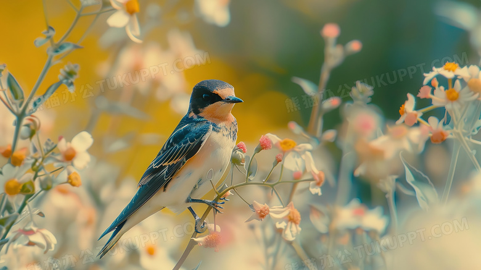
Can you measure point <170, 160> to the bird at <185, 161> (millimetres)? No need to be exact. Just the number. 12
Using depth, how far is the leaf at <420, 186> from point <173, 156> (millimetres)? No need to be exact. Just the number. 180
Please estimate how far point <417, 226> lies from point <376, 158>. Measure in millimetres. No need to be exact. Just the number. 55
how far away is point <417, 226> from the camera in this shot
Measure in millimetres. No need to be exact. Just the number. 504
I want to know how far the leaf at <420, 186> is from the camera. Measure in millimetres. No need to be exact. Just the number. 460
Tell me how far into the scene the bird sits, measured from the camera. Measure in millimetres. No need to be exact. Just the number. 530
